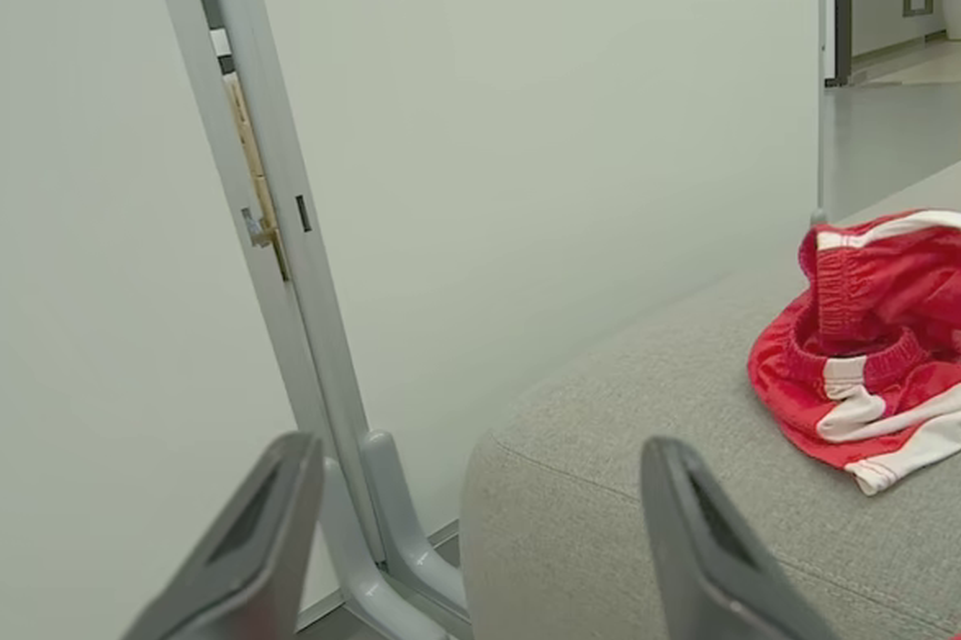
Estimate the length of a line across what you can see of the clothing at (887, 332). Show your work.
Real size ≈ 15.0 cm
Endpoints: (832, 227), (952, 454)
Size in the image = √((952 - 832)² + (454 - 227)²) = 257 px
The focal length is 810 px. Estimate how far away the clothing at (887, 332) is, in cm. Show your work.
Distance from the camera = focal length · real size / size in the image = 810 · 15.0 / 257 = 47.3 cm
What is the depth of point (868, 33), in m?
3.942
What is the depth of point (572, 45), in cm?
92.9
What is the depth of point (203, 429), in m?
0.754
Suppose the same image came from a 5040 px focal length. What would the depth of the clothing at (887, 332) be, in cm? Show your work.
Distance from the camera = focal length · real size / size in the image = 5040 · 15.0 / 257 = 294.2 cm
